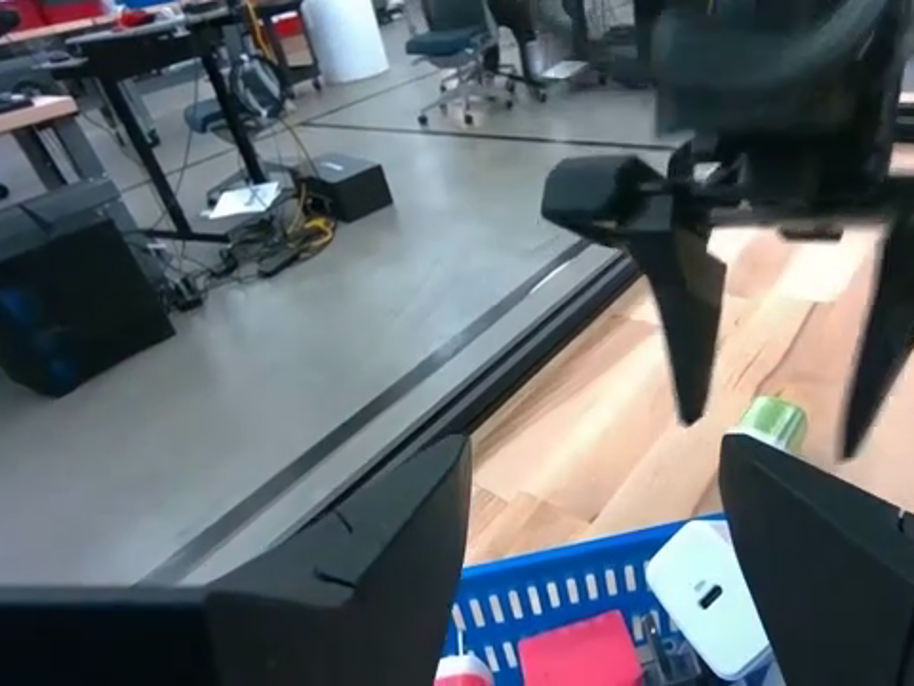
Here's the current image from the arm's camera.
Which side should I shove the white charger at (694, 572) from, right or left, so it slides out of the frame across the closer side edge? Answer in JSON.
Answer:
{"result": "left"}
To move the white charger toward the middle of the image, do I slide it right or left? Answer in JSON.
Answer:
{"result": "left"}
